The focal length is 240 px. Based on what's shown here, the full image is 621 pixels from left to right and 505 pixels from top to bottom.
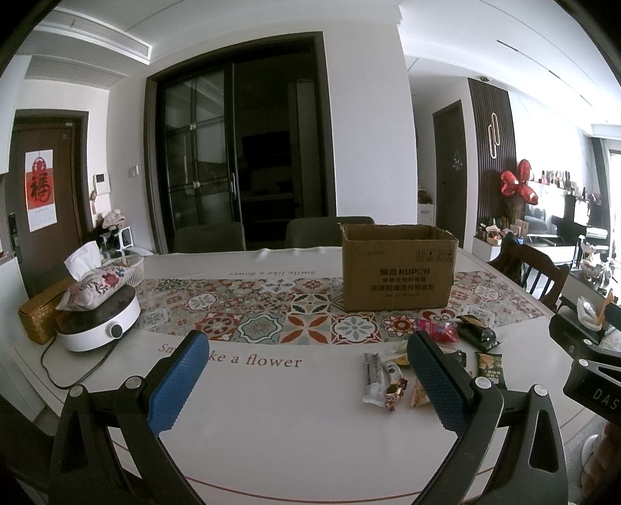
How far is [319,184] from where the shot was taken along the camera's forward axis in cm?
173.0

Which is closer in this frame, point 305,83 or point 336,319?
point 336,319

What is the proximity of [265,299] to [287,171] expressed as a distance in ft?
4.626

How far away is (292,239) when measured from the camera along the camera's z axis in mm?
957

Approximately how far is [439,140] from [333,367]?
3.795 m

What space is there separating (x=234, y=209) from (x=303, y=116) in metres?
0.884

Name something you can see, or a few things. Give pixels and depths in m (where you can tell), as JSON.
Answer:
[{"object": "woven box", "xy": [39, 318]}, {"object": "wooden chair", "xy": [540, 259]}, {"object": "white basket", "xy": [129, 268], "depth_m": 0.508}, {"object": "floral tissue pouch", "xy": [96, 286]}, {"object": "white round cooker", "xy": [101, 321]}]

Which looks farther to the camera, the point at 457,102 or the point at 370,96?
the point at 457,102

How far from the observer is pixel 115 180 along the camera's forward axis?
5.333 ft

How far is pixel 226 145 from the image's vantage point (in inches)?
64.11

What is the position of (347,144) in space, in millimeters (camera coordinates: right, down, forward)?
(250, -725, 1494)

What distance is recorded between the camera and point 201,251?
3.258 ft

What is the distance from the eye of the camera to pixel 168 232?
1.853m

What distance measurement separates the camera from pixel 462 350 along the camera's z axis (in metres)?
0.317

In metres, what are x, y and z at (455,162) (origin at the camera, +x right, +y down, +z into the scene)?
(1.972, -1.242, 2.686)

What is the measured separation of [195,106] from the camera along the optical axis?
5.070ft

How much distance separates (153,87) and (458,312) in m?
2.526

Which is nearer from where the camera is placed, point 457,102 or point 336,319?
point 336,319
